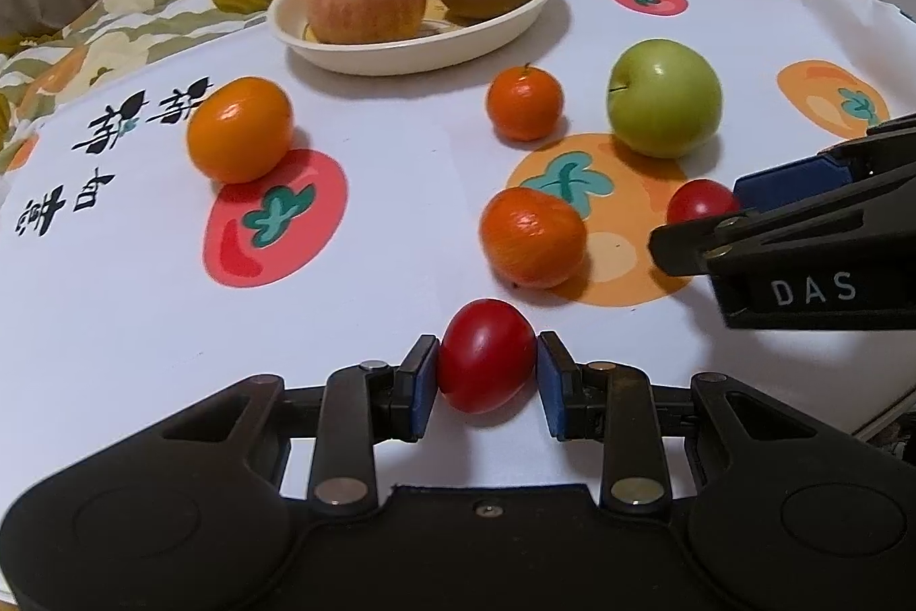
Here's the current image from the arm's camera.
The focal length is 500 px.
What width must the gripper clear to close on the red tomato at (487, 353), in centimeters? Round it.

3 centimeters

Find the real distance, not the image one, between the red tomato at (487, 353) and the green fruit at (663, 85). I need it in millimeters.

136 millimeters

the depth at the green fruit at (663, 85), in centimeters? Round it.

20 centimeters

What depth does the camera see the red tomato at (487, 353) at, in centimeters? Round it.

14 centimeters

